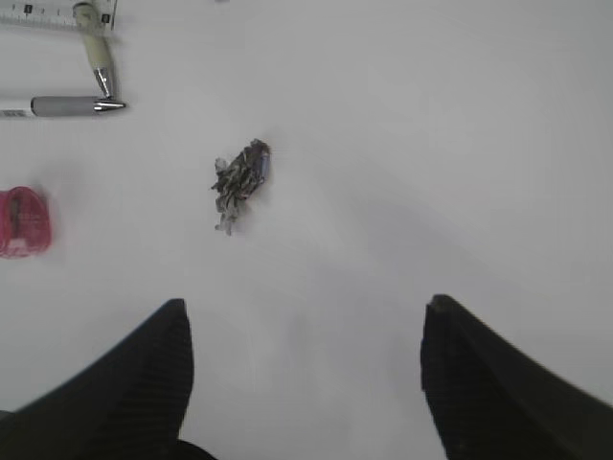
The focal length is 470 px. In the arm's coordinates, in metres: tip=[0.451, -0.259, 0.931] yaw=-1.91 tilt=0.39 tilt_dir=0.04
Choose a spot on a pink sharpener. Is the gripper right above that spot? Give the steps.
Pink sharpener: at (24, 221)
Where the gripper would land: (338, 237)
Gap right in the image: about -0.182 m
Gap up in the image: about 0.010 m
Image right, in the arm's axes = (cos(yaw), sin(yaw)) = (cos(-1.91), sin(-1.91)) = (-0.333, -0.943)
Image up, in the arm's axes = (-sin(yaw), cos(yaw)) = (0.943, -0.333)
Move = gap right * image right + gap up * image up = -0.182 * (-0.333, -0.943) + 0.010 * (0.943, -0.333) = (0.070, 0.168) m
New position = tip + move = (0.451, -0.259) + (0.070, 0.168) = (0.521, -0.091) m
Distance to move = sqrt(0.070^2 + 0.168^2) = 0.182 m
Lined up (within 0.02 m)? 0.182 >= 0.02, so no
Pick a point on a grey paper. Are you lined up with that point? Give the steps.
Grey paper: at (238, 183)
Where the gripper would land: (338, 237)
Gap right in the image: about -0.056 m
Gap up in the image: about 0.032 m
Image right, in the arm's axes = (cos(yaw), sin(yaw)) = (cos(-1.91), sin(-1.91)) = (-0.333, -0.943)
Image up, in the arm's axes = (-sin(yaw), cos(yaw)) = (0.943, -0.333)
Move = gap right * image right + gap up * image up = -0.056 * (-0.333, -0.943) + 0.032 * (0.943, -0.333) = (0.049, 0.042) m
New position = tip + move = (0.451, -0.259) + (0.049, 0.042) = (0.500, -0.217) m
Distance to move = sqrt(0.049^2 + 0.042^2) = 0.065 m
Lined up (within 0.02 m)? 0.065 >= 0.02, so no
